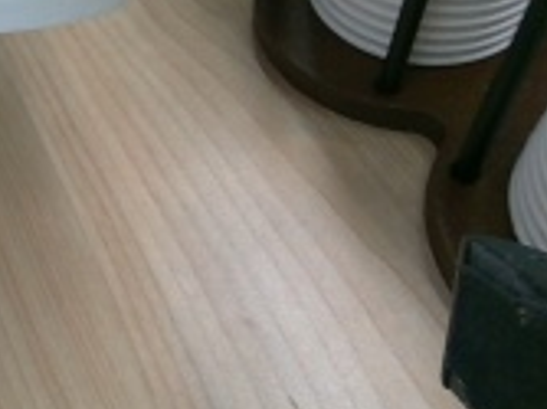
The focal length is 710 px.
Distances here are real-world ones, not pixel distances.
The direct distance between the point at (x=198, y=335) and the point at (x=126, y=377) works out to 0.9 inches.
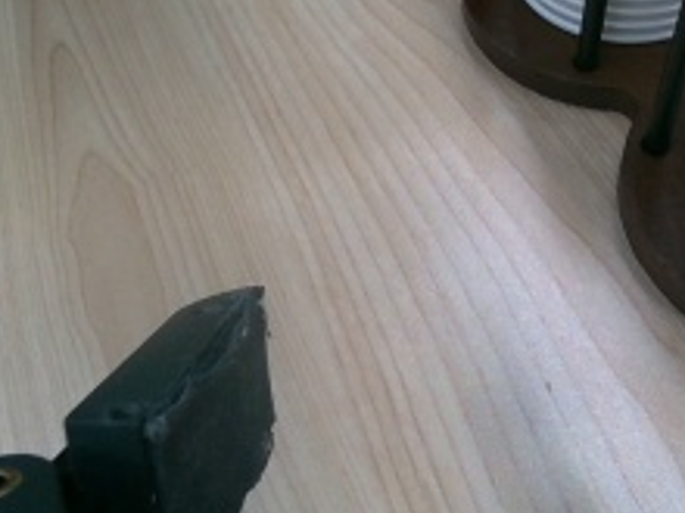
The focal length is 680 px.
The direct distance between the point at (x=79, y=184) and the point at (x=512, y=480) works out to 6.5 inches.
